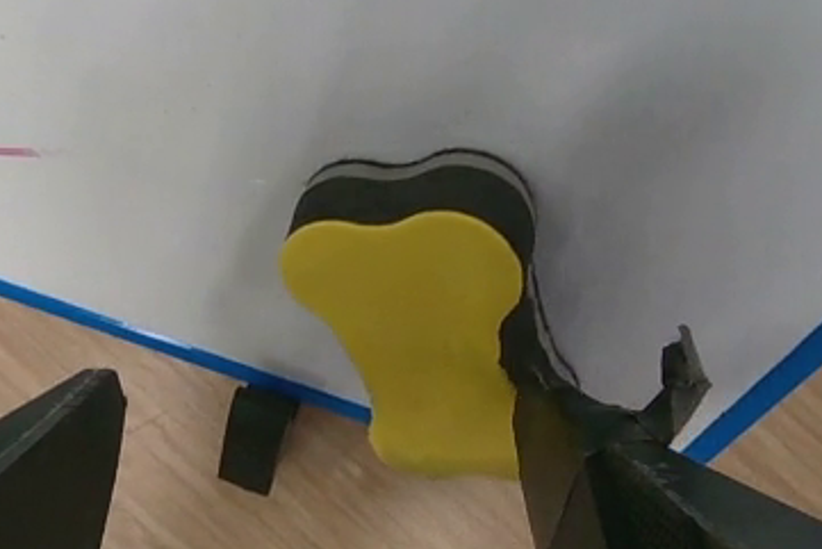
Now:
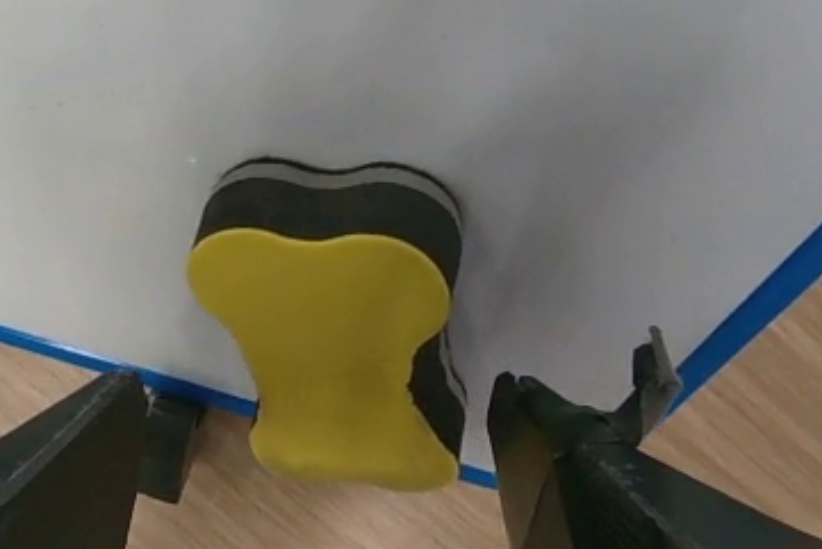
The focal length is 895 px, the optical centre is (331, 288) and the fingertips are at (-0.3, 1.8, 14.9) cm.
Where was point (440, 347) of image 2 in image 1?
[538, 330]
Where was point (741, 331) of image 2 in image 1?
[820, 350]
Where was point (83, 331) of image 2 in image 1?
[184, 324]
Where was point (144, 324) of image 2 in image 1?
[241, 319]
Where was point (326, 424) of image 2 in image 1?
[418, 419]
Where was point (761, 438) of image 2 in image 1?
out of view
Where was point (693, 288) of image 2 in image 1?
[772, 296]
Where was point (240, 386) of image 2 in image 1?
[334, 382]
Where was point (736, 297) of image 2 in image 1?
[819, 314]
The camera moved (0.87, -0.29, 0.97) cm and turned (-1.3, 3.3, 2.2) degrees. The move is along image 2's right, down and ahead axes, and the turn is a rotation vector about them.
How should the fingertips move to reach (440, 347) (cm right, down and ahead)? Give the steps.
Match in image 1: (538, 330)
Lens distortion: small
With the camera's turn undone = (538, 330) rotated by (1.3, -3.3, -2.2) degrees = (485, 302)
Disparity in x = 485 − 440 = 45 px
Pixels from centre = 485 − 331 = 154 px
Depth = (focal length × move right − pixels from centre × move ahead) / disparity = (895 × 0.87 − 154 × 0.97) / 45 = (778.65 − 149.38) / 45 = 629.27 / 45 = 14.0 cm
Right of the camera = (x − centre x) × depth / focal length = (440 − 331) × 14.0 / 895 = 1.7 cm
Down from the camera = (y − centre y) × depth / focal length = (347 − 288) × 14.0 / 895 = 0.9 cm
Offset = (right, down, depth) − fingertips = (1.7, 0.9, 14.0) − (-0.3, 1.8, 14.9) = (2.0, -0.9, -0.9) cm
Between the fingers? maybe
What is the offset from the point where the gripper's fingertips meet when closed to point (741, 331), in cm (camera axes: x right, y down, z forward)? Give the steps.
Match in image 1: (820, 350)
Lens distortion: too large to triangulate
Depth by eye ≈ 14.4 cm
Right of the camera = (x − centre x) × depth / focal length = (741 − 331) × 14.4 / 895 = 6.6 cm
Down from the camera = (y − centre y) × depth / focal length = (331 − 288) × 14.4 / 895 = 0.7 cm
Offset = (right, down, depth) − fingertips = (6.6, 0.7, 14.4) − (-0.3, 1.8, 14.9) = (6.9, -1.1, -0.5) cm
Between the fingers? no
